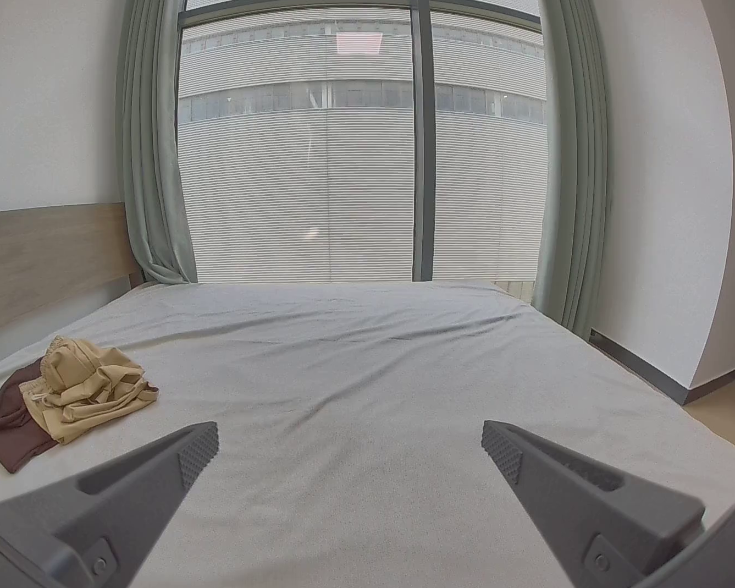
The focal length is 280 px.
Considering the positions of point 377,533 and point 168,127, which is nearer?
point 377,533

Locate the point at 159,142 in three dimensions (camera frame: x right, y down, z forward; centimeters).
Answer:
(-106.7, -77.6, 113.0)

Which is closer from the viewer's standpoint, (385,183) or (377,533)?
(377,533)

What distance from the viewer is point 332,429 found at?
1.607 ft

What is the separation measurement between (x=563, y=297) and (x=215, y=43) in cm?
252.0

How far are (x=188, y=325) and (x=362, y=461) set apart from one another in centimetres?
78.8

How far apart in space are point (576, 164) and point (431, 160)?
83.0 cm

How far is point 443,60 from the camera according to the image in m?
1.241

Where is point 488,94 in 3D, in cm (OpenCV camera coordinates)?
(68.8, -108.7, 129.9)

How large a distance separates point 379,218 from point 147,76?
1.527 meters

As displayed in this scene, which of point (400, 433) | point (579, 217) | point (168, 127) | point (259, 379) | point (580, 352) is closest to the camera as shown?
point (400, 433)

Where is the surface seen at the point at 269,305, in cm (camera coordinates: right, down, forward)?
(-39.5, 4.9, 111.2)

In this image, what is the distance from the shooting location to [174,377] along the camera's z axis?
597 millimetres

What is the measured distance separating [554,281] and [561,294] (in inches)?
3.78

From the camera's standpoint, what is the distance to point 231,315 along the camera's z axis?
992 millimetres

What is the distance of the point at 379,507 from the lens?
0.340 metres

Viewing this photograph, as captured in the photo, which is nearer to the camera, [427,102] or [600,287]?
[427,102]

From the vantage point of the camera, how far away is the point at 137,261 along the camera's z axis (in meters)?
1.285

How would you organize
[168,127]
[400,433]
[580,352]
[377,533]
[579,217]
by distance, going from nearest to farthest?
[377,533] → [400,433] → [580,352] → [168,127] → [579,217]

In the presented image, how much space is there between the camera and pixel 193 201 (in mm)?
1401

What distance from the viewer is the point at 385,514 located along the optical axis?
0.331 metres

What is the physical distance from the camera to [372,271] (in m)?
1.629

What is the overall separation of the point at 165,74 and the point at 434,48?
1.463 meters
